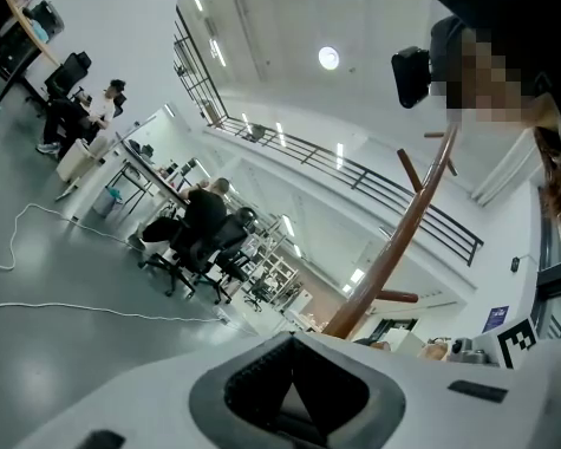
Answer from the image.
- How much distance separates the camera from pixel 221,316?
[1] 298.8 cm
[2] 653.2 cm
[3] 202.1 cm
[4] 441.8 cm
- 3
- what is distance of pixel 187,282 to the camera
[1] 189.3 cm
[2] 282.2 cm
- 1
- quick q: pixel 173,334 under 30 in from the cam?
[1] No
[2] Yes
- 1
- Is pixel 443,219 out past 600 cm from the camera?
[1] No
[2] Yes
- 1
